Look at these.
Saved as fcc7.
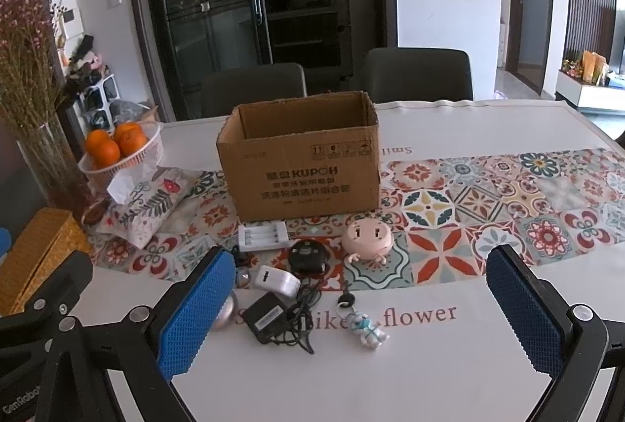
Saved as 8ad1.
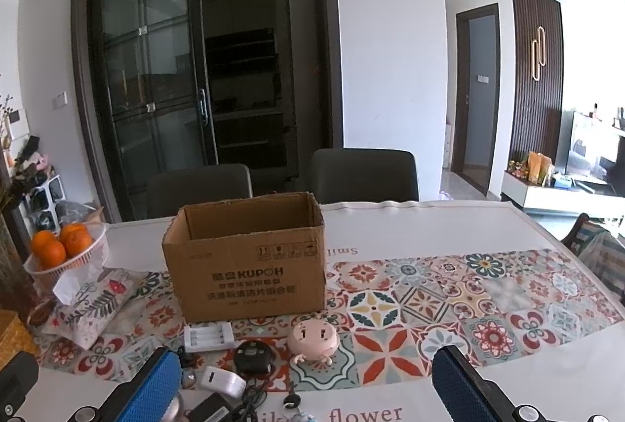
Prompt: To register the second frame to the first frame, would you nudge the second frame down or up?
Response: Up.

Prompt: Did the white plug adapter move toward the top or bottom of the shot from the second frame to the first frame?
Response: Top.

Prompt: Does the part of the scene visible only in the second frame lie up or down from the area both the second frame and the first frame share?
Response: Up.

